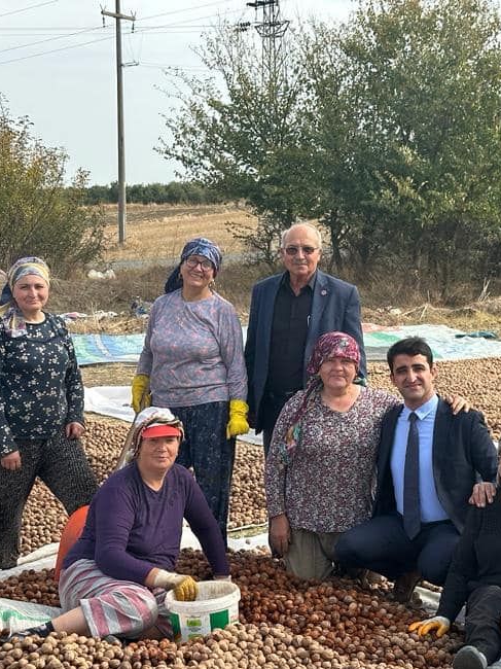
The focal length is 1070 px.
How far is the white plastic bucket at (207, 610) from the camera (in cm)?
382.4
